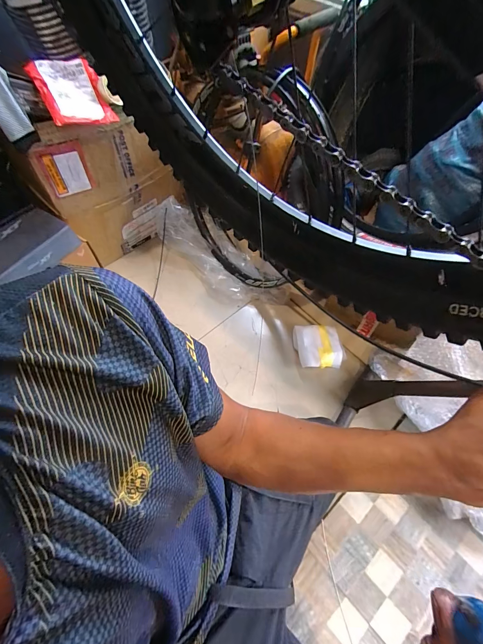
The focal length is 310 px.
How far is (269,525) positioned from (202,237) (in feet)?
3.087

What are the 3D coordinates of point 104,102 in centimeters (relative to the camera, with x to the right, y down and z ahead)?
(-33.2, -53.2, 75.3)

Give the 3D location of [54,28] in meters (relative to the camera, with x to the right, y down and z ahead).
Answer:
(-0.402, -0.631, 0.668)

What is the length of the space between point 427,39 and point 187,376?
1042 mm

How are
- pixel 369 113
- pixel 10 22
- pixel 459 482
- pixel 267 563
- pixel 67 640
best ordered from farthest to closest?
pixel 369 113 → pixel 10 22 → pixel 267 563 → pixel 459 482 → pixel 67 640

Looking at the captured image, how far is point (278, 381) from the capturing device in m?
0.979

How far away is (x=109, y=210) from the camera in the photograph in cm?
94.3

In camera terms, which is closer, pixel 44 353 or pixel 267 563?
pixel 44 353

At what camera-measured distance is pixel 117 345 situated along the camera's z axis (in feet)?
0.752

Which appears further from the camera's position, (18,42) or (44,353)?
(18,42)

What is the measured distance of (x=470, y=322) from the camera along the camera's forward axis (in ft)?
0.824

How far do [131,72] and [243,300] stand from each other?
0.792 m

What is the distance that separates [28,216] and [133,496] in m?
0.895

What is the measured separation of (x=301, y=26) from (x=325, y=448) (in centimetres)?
90.6

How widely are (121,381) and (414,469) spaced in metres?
0.240

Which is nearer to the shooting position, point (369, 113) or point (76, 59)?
point (76, 59)

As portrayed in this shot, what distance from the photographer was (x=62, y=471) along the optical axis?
0.594 ft

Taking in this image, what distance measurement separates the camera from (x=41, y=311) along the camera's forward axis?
8.15 inches

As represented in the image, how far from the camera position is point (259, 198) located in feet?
1.188

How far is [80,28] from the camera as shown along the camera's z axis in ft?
1.083

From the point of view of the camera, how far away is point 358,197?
0.941 metres

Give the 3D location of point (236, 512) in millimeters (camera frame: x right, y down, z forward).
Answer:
(-8, 306, 498)

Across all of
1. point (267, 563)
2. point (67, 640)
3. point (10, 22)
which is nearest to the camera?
point (67, 640)
